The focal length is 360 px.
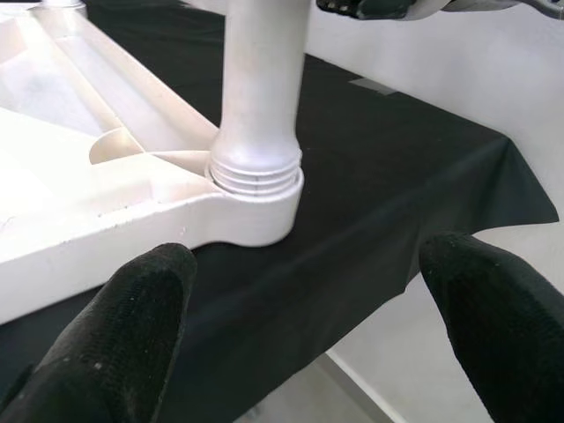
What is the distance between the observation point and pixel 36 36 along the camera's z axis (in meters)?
0.345

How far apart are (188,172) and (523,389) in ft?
0.589

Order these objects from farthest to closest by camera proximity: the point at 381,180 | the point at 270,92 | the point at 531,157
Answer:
the point at 531,157 → the point at 381,180 → the point at 270,92

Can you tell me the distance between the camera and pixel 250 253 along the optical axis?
0.207 m

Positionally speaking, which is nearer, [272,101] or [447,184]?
[272,101]

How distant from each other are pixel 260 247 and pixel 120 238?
76 millimetres

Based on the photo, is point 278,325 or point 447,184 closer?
point 278,325

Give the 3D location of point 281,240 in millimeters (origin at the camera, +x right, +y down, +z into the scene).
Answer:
(-2, 18, 222)

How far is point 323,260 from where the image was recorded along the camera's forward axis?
0.229 meters

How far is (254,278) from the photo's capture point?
0.195 m

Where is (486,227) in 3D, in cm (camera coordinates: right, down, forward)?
(24.8, 2.1, 44.1)

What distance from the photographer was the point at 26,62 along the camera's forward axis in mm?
344

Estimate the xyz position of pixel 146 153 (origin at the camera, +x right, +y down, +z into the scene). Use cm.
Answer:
(-7.9, -3.3, 20.7)

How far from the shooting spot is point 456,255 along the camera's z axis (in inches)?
3.30

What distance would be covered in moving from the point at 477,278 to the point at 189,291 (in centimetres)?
6.8

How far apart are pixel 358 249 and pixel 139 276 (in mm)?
195

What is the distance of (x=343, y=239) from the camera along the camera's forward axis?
0.241 metres

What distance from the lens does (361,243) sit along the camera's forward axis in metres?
0.254

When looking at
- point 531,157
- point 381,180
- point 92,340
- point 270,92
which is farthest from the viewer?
point 531,157

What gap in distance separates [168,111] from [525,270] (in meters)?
0.269

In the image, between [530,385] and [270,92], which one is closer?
[530,385]

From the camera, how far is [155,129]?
0.286 m

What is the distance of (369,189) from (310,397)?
2.430 ft
